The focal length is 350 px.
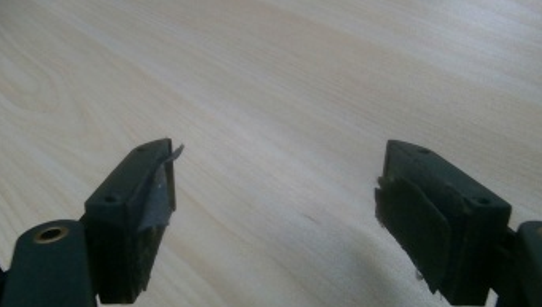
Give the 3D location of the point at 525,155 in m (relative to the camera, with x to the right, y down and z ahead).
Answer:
(0.099, 0.000, 0.142)

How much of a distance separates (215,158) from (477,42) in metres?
0.14

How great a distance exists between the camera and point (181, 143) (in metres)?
0.16

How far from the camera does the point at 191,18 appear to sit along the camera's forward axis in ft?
0.68

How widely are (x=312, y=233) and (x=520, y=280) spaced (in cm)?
7.6

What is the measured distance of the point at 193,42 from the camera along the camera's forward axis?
196 mm

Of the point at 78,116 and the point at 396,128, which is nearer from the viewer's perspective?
the point at 396,128

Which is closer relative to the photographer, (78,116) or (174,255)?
(174,255)

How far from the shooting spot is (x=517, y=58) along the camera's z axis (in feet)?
0.54

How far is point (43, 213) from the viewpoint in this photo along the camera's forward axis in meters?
0.15

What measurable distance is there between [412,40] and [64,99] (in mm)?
190

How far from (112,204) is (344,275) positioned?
0.09 m

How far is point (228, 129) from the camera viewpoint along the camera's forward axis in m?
0.16

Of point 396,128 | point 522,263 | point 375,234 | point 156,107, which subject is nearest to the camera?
point 522,263

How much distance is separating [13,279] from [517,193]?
6.12 inches

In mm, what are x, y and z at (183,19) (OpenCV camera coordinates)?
(-54, -83, 207)

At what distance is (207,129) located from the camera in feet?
0.54

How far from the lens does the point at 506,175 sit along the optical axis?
0.14 meters

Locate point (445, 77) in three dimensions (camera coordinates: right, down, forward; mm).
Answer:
(81, -36, 164)

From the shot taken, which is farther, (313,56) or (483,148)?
(313,56)

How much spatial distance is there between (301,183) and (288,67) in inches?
2.58

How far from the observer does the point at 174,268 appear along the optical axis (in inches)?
5.26

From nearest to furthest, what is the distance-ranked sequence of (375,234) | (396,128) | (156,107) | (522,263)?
(522,263) < (375,234) < (396,128) < (156,107)
